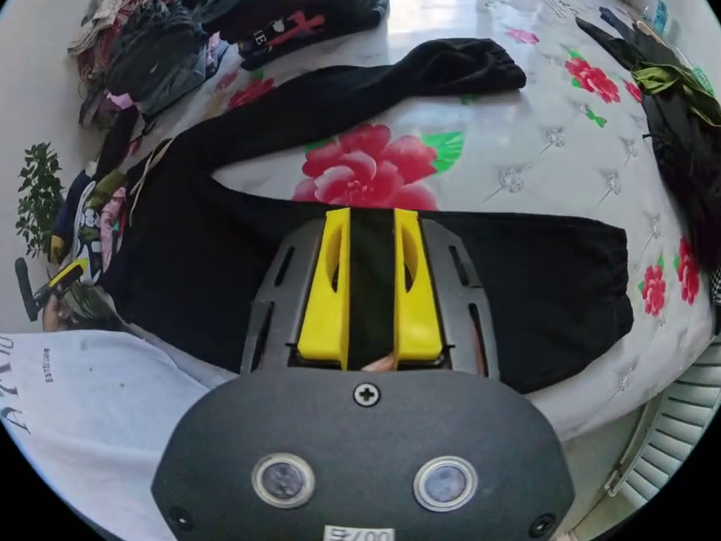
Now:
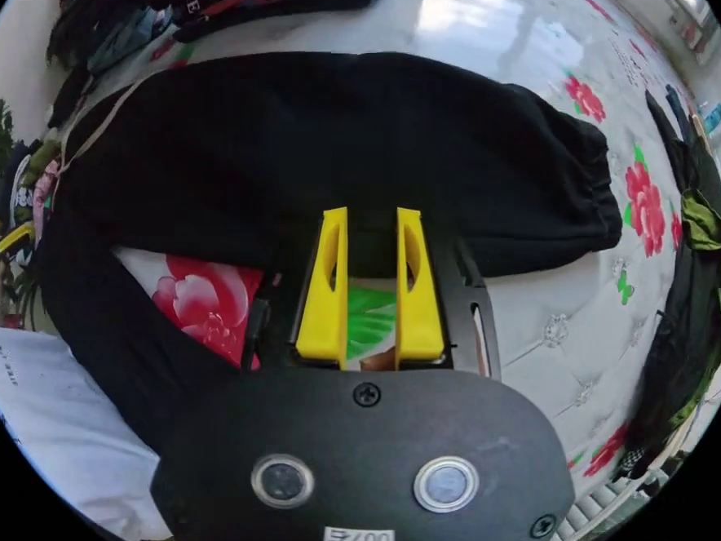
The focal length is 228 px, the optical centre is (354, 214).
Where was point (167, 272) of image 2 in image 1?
[305, 179]
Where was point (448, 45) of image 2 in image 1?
[432, 34]
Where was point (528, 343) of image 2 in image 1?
[543, 146]
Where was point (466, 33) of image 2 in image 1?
[440, 26]
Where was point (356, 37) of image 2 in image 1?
[381, 42]
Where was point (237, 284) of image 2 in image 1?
[366, 159]
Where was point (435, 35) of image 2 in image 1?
[423, 31]
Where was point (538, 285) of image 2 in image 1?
[530, 118]
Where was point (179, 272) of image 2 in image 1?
[316, 173]
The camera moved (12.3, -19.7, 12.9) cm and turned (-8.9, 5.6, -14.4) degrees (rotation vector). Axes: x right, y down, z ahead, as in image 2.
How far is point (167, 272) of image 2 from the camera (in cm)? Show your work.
Same point in image 1: (305, 179)
Lens distortion: too large to triangulate
Depth ≈ 20.3 cm
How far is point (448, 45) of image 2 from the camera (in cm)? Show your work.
Same point in image 1: (432, 34)
Lens distortion: too large to triangulate
Depth ≈ 23.8 cm
